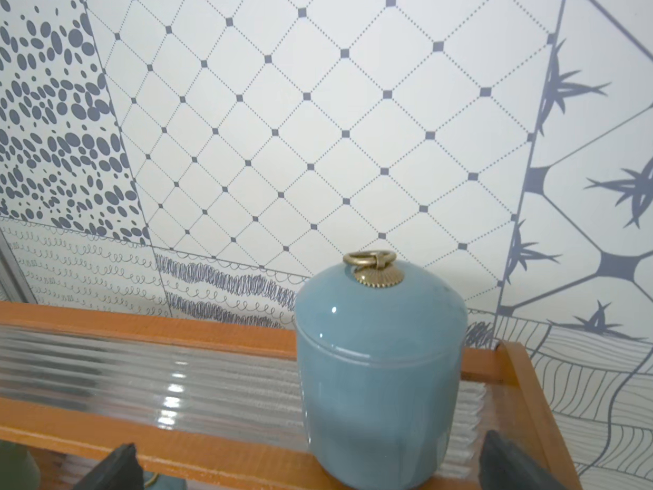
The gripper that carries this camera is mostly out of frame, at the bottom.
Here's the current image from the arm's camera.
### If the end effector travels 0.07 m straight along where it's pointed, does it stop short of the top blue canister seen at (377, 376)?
no

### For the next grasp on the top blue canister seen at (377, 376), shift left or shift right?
Looks like right.

